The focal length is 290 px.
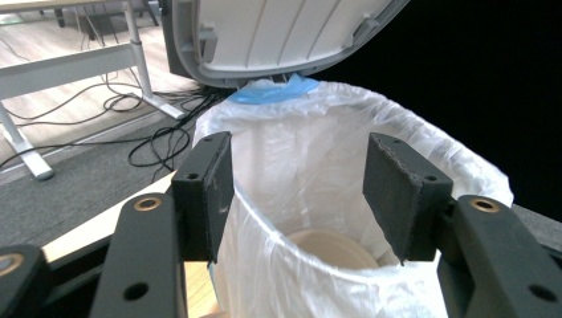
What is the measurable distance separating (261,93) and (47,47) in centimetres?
338.1

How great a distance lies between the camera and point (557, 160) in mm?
1005

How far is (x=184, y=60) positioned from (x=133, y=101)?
2.08 meters

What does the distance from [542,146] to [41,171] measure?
210.2 centimetres

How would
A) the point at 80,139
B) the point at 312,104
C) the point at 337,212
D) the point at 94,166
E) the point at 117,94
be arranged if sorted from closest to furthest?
the point at 312,104 → the point at 337,212 → the point at 94,166 → the point at 80,139 → the point at 117,94

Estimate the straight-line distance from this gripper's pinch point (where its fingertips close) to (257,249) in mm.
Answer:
65

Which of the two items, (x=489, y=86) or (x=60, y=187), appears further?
(x=60, y=187)

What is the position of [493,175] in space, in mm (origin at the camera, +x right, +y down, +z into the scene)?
(150, 12, 202)

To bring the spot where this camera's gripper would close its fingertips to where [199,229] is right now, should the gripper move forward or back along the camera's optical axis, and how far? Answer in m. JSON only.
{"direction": "back", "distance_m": 0.030}

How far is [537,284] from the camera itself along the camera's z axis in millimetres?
51

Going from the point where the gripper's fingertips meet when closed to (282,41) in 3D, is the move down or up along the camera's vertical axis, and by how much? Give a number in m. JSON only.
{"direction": "up", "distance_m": 0.101}

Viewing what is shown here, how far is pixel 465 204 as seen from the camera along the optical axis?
72mm

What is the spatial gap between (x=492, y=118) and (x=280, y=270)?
4.016ft

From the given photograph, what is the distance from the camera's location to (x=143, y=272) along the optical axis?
0.177 ft

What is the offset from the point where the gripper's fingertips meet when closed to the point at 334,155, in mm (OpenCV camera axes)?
(49, -6, 206)

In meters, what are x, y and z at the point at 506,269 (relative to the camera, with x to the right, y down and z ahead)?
(0.043, 0.021, 0.054)

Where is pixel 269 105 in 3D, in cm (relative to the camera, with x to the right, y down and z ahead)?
(-1.0, -4.9, 26.3)

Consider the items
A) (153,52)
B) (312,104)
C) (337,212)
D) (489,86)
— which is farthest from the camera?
(153,52)

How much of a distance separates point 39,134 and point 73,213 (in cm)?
73.4

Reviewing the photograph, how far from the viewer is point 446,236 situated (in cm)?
7.6

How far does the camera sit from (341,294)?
13.3cm

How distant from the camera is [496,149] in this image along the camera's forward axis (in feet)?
3.61

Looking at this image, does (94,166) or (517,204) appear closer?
(517,204)

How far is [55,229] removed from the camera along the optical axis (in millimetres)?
1170

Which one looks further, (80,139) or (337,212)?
(80,139)

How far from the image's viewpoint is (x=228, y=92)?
6.708 feet

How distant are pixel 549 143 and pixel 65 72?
2.25m
